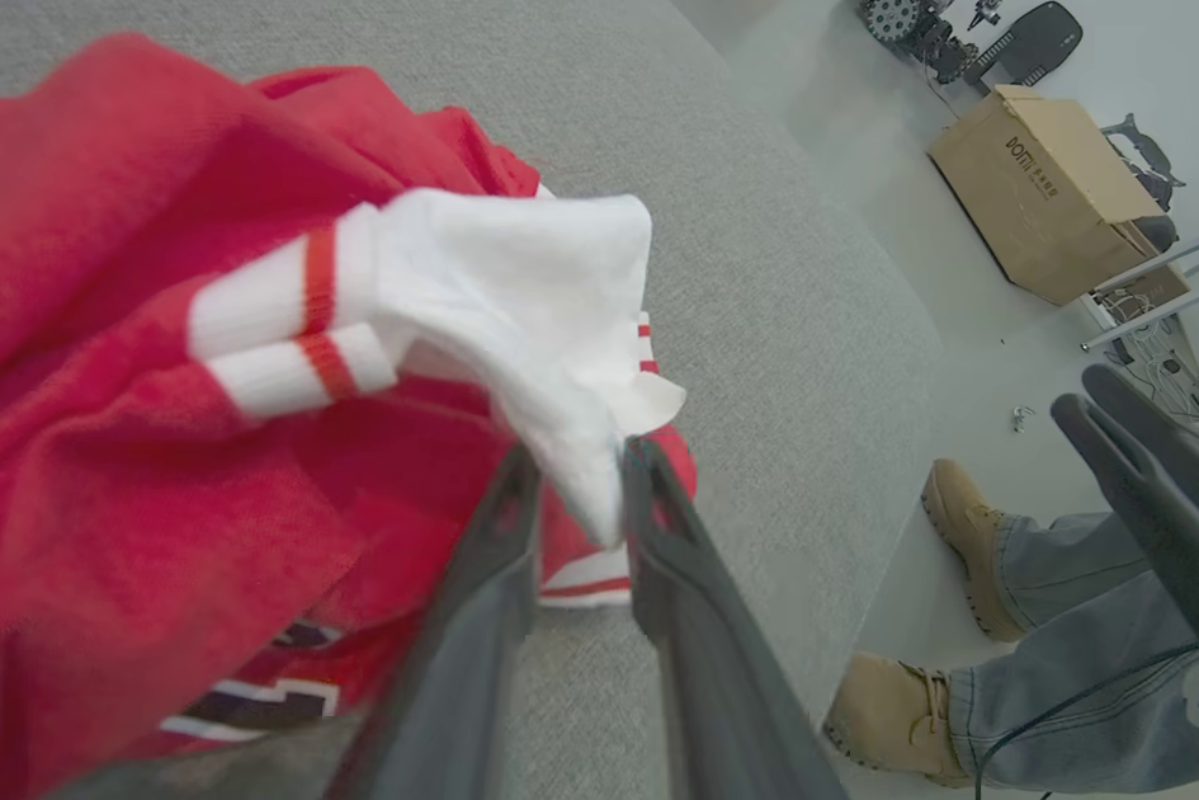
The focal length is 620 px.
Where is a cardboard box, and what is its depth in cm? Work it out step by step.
Pixel: (1047, 187)
Opposite edges: (976, 105), (1112, 278)
Span in the image = sqrt((1112 - 976)^2 + (278 - 105)^2) = 220 px
True span: about 67.6 cm
Depth = focal length * true span / span in the image = 620 * 67.6 / 220 = 190.5 cm
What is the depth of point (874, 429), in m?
0.316
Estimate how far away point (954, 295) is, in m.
1.587
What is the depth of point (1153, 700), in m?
0.521
